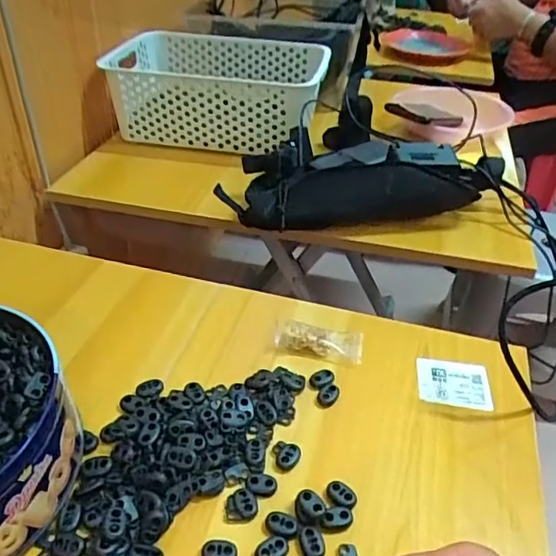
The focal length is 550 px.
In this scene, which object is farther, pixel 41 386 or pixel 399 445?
pixel 399 445

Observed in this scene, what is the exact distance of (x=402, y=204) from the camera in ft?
2.16

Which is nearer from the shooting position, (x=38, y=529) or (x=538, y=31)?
(x=38, y=529)

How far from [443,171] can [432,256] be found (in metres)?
0.10

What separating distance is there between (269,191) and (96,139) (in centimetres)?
32.6

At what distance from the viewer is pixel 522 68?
1266 mm

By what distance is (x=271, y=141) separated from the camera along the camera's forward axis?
2.570 feet

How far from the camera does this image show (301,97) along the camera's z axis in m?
0.74

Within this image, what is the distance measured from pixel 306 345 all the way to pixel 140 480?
0.18 m

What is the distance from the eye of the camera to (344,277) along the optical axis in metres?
1.37

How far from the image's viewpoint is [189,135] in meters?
0.80

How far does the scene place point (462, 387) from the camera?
46.4 centimetres

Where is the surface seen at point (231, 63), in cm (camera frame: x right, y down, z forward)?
(-8.0, -36.6, 94.2)

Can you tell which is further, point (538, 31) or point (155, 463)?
point (538, 31)

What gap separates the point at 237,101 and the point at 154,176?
190mm

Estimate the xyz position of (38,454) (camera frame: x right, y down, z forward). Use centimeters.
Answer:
(-14.4, 10.6, 33.0)

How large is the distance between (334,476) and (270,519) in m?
0.06

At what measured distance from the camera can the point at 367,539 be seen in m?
0.36

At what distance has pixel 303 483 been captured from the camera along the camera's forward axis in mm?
382

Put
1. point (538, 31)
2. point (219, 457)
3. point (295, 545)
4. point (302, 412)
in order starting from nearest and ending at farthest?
1. point (295, 545)
2. point (219, 457)
3. point (302, 412)
4. point (538, 31)

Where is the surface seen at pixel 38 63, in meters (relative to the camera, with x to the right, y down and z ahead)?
(-0.311, -0.277, 0.715)

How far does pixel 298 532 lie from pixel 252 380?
0.419 ft

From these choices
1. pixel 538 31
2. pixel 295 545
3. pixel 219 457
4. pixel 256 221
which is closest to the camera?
pixel 295 545
